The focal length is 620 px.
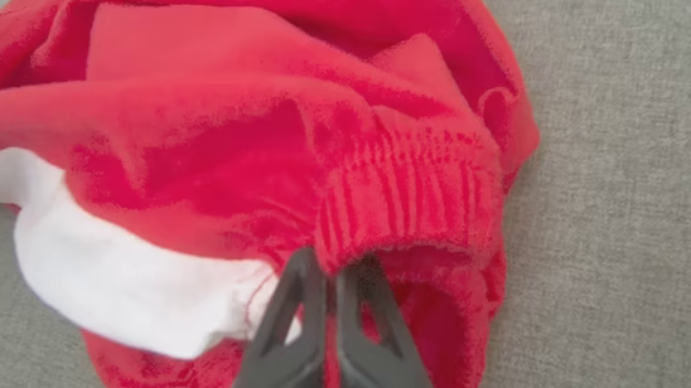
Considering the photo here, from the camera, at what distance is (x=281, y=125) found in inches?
5.03

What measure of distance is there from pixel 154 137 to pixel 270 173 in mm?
28

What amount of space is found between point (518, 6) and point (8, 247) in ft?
0.633

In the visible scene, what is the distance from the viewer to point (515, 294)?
149mm

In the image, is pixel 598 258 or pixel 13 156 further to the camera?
pixel 13 156

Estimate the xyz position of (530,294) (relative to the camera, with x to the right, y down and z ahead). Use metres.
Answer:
(0.044, 0.024, 0.147)

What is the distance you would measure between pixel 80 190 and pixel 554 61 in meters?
0.131

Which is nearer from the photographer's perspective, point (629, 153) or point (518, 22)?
point (629, 153)

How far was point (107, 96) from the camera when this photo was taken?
0.465 ft

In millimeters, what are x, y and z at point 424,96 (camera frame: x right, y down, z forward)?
(16, -20, 125)

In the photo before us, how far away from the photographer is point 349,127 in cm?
11.8

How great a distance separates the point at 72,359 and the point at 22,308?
0.032 meters

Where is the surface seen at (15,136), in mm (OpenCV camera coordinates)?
(-88, -15, 164)

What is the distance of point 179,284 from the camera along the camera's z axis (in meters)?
0.136

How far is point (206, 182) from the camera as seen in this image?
0.458 feet

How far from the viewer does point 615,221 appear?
0.147 meters

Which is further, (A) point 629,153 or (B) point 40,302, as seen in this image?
(B) point 40,302

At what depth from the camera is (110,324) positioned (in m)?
0.142

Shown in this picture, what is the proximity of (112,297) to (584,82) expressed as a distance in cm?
13.1

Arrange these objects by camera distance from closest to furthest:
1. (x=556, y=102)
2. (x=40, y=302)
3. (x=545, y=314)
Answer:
(x=545, y=314)
(x=556, y=102)
(x=40, y=302)

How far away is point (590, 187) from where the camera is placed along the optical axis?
0.152 meters

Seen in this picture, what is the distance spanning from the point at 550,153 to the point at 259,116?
0.078 meters

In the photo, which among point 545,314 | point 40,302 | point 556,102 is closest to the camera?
point 545,314
